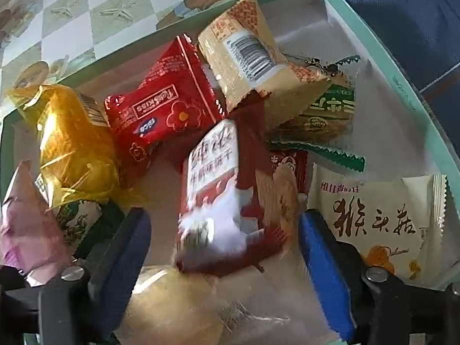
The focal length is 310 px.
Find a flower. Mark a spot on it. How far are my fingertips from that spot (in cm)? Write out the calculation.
Where the fingertips would meet: at (223, 217), depth ≈ 12.9 cm
Flower: at (179, 117), depth ≈ 17.0 cm
Ahead = object depth − fingertip depth = 17.0 − 12.9 = 4.1 cm
Right of the fingertips ≈ -2.4 cm
Down from the fingertips ≈ -4.5 cm
Distance = √(ahead² + right² + down²) = √(4.1² + (-2.4)² + (-4.5)²) = 6.5 cm
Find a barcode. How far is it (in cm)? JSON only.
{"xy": [251, 59], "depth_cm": 15.9}
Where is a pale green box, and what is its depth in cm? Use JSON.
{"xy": [411, 110], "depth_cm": 16.7}
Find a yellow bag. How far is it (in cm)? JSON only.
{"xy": [75, 139], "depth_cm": 16.0}
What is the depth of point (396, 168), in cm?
17.3
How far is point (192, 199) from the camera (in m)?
0.136
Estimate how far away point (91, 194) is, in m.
0.166
